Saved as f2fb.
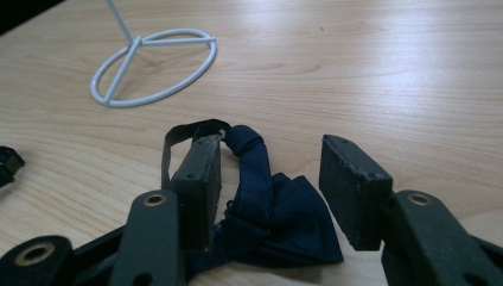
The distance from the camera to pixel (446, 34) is 21.0 cm.
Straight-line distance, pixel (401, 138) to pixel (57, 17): 60.4 cm.
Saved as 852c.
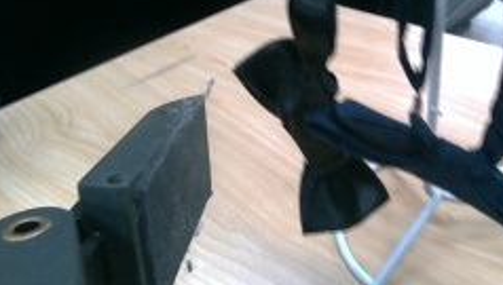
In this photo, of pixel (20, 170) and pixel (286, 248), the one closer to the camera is pixel (286, 248).
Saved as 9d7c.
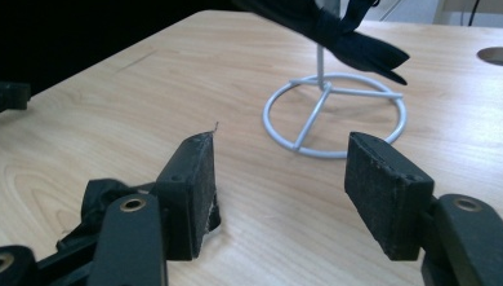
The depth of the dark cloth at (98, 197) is 21.8 cm.
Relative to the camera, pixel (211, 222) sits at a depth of 18.9 cm.
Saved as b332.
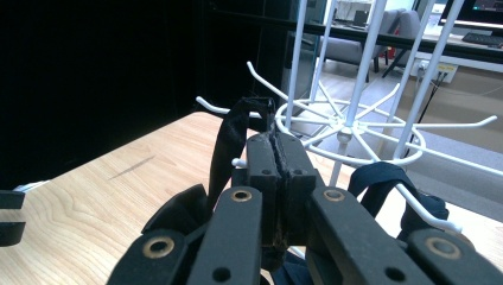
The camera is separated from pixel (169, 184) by 41.5 cm.
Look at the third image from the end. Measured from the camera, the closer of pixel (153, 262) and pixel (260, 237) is pixel (153, 262).
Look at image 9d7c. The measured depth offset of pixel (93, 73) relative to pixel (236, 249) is 26.6 cm.
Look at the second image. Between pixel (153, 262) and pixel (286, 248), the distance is 22.9 cm.
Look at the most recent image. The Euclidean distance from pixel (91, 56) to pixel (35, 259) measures 87.1 cm.
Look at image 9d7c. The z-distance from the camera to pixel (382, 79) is 30.8 cm.
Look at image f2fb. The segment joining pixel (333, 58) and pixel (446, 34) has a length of 9.2 cm.
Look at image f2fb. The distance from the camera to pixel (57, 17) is 48.0 cm.
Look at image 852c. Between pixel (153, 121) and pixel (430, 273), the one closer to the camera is pixel (153, 121).
